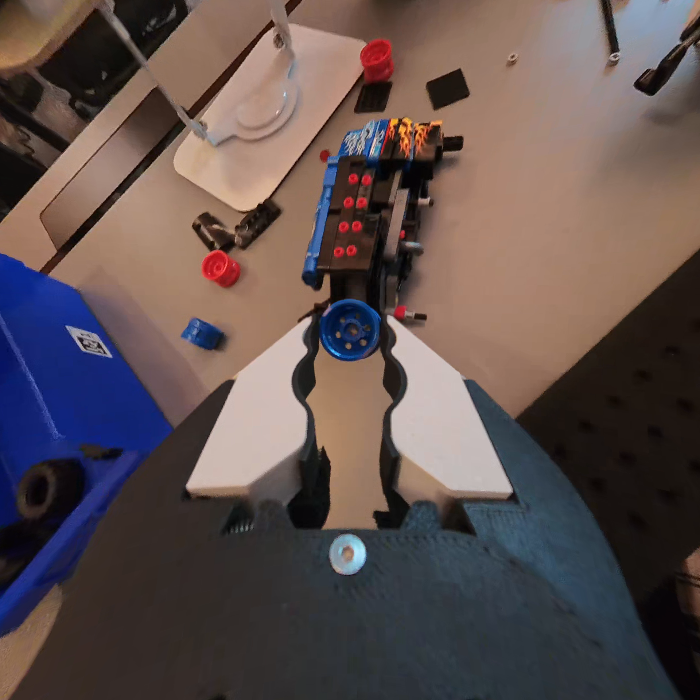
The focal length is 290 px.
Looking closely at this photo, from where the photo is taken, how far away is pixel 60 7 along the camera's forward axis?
0.18m

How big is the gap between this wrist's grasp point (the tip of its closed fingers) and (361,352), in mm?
18

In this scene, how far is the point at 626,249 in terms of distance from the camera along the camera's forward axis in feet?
0.68

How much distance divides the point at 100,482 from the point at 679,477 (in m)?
0.37

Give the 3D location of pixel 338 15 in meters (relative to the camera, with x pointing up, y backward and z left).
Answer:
(0.388, -0.341, 0.013)

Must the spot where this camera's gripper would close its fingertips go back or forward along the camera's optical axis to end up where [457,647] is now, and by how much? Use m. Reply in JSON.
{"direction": "back", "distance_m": 0.112}

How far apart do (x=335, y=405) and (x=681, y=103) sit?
34.3 cm

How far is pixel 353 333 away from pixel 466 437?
8.9 centimetres

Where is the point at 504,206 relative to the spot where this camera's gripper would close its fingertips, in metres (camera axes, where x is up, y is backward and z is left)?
(0.100, -0.086, -0.125)

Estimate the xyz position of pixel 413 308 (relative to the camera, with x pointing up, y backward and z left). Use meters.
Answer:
(0.034, -0.241, -0.052)

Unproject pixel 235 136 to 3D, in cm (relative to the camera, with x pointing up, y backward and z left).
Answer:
(24.7, -33.9, 13.2)

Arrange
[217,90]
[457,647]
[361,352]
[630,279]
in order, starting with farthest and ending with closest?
[217,90] > [630,279] > [361,352] > [457,647]

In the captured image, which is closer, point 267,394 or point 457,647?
point 457,647

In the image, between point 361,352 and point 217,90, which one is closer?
point 361,352

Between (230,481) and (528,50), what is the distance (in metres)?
0.40

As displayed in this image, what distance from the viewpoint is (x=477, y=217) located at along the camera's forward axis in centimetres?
24.2

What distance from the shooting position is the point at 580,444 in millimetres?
173

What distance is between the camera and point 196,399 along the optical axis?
28.1 cm

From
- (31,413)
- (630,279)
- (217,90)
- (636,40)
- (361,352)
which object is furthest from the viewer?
(217,90)

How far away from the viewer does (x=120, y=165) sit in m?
0.40

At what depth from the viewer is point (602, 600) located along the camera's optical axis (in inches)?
1.86

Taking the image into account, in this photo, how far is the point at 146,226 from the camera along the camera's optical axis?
1.170 feet

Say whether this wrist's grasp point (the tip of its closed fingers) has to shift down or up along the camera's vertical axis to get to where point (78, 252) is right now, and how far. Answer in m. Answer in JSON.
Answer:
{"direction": "up", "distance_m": 0.112}

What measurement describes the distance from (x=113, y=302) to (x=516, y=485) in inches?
16.89

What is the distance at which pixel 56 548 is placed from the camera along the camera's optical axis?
22.2 centimetres

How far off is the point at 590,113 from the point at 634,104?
2.8cm

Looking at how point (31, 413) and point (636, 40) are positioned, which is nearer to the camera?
point (636, 40)
